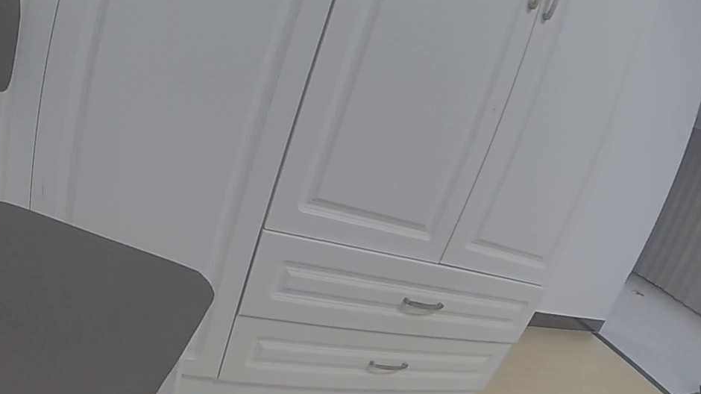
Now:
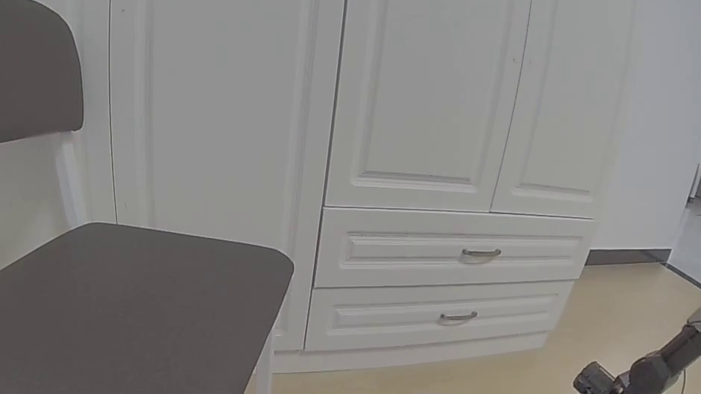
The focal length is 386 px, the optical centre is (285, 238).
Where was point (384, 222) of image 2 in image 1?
[326, 257]
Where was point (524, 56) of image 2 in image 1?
[506, 108]
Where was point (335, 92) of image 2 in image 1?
[298, 106]
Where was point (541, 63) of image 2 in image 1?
[521, 118]
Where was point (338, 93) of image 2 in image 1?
[302, 108]
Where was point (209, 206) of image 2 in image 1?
[136, 206]
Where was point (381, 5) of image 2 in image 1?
[368, 22]
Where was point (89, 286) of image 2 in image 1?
out of view
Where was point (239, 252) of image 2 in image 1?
[154, 268]
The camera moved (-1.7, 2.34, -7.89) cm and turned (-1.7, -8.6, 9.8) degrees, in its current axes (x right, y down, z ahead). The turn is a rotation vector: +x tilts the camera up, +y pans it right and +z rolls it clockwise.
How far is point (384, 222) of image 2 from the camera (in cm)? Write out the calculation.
In image 1: (326, 257)
Lens distortion: small
With the camera's turn undone = (326, 257) rotated by (1.7, 8.6, -9.8) degrees = (387, 233)
Disparity in y = 233 - 222 = 11 px
Pixels from centre = 233 - 238 = -5 px
Depth = (focal length * move down - pixels from centre * move ahead) / disparity = (386 * 2.34 - (-5) * (-7.89)) / 11 = (903.24 - 39.45) / 11 = 863.79 / 11 = 78.5 cm
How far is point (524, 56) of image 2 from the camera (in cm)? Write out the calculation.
In image 1: (506, 108)
Lens distortion: too large to triangulate
Depth by eye ≈ 68.4 cm
